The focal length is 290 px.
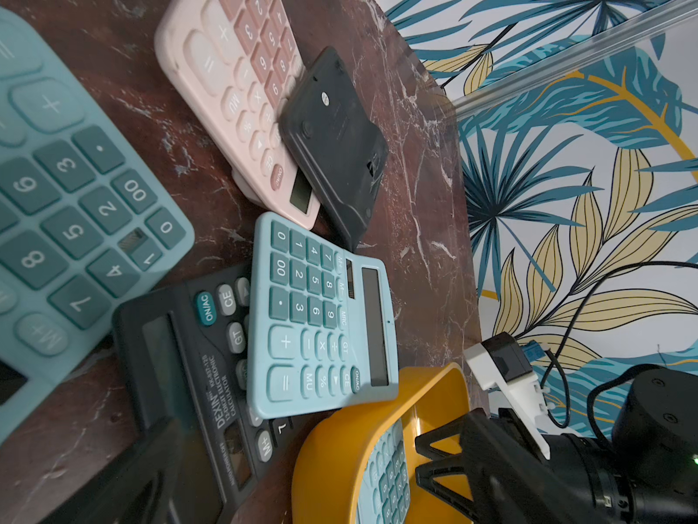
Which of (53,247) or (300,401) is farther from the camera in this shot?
(300,401)

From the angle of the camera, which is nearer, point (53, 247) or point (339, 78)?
point (53, 247)

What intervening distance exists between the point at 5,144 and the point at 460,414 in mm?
425

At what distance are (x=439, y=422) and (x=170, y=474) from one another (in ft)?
1.17

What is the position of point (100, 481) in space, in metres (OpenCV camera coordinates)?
(-0.057, 0.047, 0.061)

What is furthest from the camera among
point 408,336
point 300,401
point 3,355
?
point 408,336

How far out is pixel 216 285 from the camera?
0.530ft

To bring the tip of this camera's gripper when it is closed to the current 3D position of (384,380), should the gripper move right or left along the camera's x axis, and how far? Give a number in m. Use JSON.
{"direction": "right", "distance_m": 0.039}

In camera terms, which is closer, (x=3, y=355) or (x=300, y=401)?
(x=3, y=355)

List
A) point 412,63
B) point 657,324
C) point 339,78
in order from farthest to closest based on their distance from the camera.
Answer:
1. point 657,324
2. point 412,63
3. point 339,78

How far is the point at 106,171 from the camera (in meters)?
0.13

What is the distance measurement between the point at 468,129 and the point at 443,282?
46.2 cm

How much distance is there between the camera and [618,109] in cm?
63.2

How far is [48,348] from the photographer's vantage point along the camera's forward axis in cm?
10.0

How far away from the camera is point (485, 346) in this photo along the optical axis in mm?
284

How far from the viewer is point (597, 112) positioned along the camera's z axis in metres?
0.65

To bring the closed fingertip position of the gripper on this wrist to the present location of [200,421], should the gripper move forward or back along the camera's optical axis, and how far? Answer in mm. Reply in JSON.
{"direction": "forward", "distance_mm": 45}

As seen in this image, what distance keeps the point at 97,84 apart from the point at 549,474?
0.762 ft

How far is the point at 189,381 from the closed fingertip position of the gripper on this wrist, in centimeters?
8.2

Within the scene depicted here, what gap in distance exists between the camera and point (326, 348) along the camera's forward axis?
0.21 m

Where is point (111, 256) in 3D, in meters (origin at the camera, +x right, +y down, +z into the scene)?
(-0.109, -0.002, 0.124)

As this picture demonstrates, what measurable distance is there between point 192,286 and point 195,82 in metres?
0.09

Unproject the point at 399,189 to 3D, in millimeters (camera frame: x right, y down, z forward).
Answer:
(71, -97, 430)

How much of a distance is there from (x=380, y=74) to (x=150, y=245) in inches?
15.59

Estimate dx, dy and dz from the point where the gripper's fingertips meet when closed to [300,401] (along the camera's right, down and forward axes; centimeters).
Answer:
(-2.1, 3.1, 8.5)

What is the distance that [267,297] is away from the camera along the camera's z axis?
0.575 feet

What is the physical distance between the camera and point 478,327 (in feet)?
2.28
